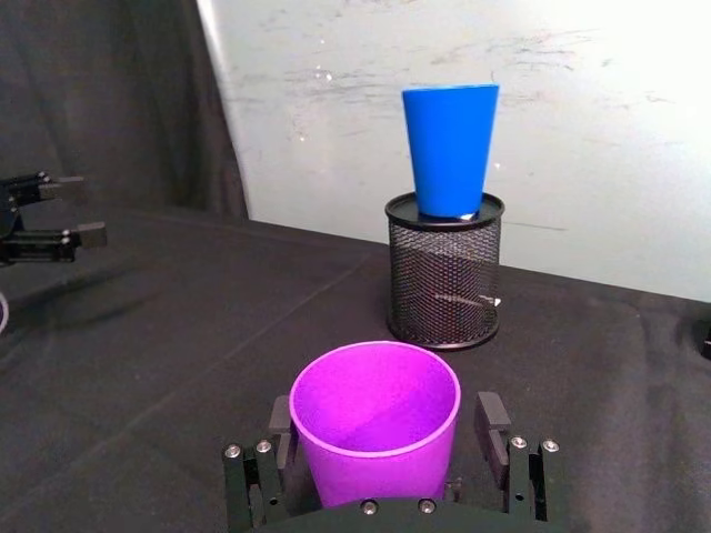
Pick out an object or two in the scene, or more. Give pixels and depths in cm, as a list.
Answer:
- cup (374,428): 20.5 cm

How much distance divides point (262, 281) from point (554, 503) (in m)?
0.367

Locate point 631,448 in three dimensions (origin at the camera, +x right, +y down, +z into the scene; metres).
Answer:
(0.148, 0.097, 0.231)

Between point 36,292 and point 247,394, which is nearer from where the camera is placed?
point 247,394

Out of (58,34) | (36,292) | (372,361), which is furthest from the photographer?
(58,34)

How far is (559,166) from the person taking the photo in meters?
0.632

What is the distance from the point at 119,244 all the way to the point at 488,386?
0.520 m

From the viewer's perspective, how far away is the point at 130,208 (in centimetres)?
76.3

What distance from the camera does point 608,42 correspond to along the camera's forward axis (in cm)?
54.3

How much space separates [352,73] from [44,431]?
2.303 feet

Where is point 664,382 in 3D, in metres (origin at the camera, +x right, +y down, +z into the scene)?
(0.197, 0.073, 0.276)

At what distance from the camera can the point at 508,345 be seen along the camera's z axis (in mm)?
322

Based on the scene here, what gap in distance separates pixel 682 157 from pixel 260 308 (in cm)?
54.5

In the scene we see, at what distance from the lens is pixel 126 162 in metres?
0.841

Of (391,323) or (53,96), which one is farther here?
(53,96)

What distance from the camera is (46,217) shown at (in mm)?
749

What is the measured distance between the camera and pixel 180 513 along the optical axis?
21.3 centimetres

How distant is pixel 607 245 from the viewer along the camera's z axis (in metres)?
0.636
